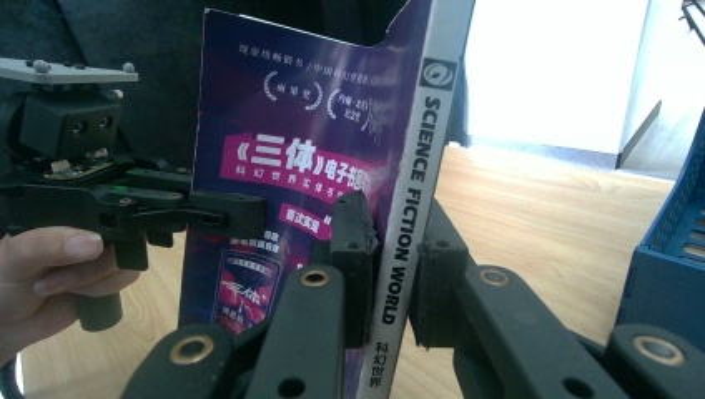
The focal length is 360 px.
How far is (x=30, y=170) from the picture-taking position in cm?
18.8

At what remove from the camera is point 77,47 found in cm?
98.9

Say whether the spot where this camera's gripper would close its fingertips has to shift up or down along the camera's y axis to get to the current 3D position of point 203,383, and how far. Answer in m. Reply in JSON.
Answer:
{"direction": "down", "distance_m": 0.019}

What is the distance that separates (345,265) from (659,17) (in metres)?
2.01

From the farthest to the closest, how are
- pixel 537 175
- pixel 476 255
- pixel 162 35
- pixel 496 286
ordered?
pixel 162 35 > pixel 537 175 > pixel 476 255 > pixel 496 286

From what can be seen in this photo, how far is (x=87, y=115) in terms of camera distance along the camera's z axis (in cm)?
19.7

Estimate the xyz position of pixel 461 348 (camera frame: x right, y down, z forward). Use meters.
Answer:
(0.022, 0.030, 0.073)

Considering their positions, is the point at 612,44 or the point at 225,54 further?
the point at 612,44

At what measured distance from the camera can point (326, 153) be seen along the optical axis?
0.577ft

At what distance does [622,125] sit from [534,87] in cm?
41.2

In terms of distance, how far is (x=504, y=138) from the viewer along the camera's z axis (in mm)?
1965

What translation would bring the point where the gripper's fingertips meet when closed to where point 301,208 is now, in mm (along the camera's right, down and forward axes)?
(-35, -2, 77)

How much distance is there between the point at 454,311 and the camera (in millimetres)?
77

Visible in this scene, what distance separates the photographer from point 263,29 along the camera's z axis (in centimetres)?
16.6

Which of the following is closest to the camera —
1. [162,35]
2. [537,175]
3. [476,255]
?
[476,255]

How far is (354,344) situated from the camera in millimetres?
79

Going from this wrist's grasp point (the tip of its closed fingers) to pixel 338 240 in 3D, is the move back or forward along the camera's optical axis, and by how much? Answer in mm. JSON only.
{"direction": "back", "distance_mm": 32}

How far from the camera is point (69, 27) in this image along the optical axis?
966 mm

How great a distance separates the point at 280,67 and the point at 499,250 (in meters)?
0.29

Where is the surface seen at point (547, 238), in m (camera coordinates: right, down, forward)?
(0.201, 0.041, 0.369)

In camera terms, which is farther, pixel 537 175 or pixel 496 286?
pixel 537 175

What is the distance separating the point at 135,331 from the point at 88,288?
17.1 cm

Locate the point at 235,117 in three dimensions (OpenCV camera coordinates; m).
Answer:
(-0.058, -0.041, 0.182)

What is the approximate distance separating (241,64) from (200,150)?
0.165 ft

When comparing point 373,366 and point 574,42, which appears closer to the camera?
point 373,366

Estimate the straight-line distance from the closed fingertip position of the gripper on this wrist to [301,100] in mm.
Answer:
89

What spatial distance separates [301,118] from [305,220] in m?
0.05
